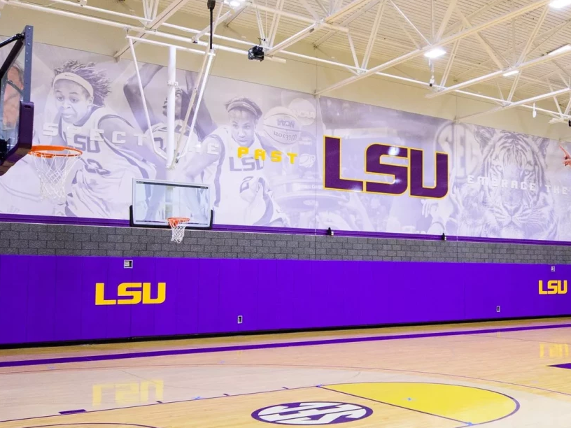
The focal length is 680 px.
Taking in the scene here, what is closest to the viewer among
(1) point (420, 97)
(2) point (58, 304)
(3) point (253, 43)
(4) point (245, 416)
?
(4) point (245, 416)

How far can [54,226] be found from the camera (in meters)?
12.1

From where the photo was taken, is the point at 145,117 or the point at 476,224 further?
the point at 476,224

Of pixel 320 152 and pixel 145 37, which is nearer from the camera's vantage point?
pixel 145 37

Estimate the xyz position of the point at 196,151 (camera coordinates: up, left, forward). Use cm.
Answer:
(121, 169, 1340)

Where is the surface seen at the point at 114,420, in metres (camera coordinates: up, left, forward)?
(-1.75, 1.43, 5.80)

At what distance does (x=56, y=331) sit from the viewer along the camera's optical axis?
11.9 metres

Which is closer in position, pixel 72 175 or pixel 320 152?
pixel 72 175

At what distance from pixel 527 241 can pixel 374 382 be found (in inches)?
471

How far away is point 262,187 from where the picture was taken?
14.1 metres

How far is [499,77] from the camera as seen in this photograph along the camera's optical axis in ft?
57.3

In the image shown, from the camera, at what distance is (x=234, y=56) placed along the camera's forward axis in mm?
14055

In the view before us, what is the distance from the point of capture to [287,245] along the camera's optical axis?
47.0ft

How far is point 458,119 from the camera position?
17222mm

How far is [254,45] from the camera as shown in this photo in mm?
13215

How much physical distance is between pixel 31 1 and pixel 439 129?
377 inches

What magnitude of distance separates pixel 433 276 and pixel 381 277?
1619 mm

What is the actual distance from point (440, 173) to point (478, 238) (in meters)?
2.05

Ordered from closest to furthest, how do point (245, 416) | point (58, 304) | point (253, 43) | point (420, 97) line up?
point (245, 416)
point (58, 304)
point (253, 43)
point (420, 97)

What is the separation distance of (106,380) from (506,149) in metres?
13.4

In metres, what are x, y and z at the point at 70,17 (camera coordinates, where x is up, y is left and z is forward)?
(3.41, 3.70, 12.24)

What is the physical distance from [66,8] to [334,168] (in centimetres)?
619

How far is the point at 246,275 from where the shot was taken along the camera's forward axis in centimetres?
1378
